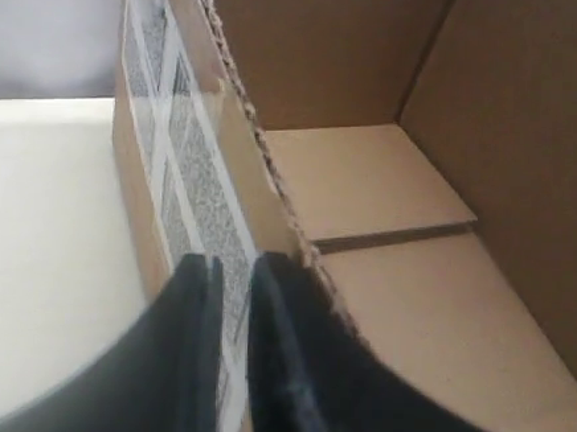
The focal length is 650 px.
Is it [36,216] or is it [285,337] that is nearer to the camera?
[285,337]

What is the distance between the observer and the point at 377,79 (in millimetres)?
411

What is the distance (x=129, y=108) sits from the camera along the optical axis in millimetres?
316

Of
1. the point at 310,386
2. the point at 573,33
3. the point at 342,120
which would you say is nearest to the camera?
the point at 310,386

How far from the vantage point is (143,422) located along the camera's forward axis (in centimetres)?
6.4

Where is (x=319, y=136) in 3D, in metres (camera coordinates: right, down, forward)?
(0.020, -0.051, 0.420)

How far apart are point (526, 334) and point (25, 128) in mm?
313

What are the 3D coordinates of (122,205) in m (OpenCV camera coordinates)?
(-0.096, -0.006, 0.372)

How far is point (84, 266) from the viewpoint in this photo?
0.34 meters

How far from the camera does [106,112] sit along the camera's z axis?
423 millimetres

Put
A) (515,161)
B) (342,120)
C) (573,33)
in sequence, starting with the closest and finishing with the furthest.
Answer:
(573,33), (515,161), (342,120)

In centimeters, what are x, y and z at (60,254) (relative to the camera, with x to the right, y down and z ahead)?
(-12.1, 2.0, 34.1)

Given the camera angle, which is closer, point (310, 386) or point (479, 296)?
point (310, 386)

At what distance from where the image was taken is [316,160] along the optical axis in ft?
1.32

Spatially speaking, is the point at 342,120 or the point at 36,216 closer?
the point at 36,216

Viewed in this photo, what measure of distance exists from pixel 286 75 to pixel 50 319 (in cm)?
18.6

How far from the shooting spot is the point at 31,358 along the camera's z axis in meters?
0.30

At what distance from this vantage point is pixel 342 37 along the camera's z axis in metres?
0.37

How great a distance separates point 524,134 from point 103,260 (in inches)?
9.19

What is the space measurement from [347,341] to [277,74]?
11.93 inches

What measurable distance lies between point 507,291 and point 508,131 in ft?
0.29

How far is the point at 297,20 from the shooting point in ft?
1.15

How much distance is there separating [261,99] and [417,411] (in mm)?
328
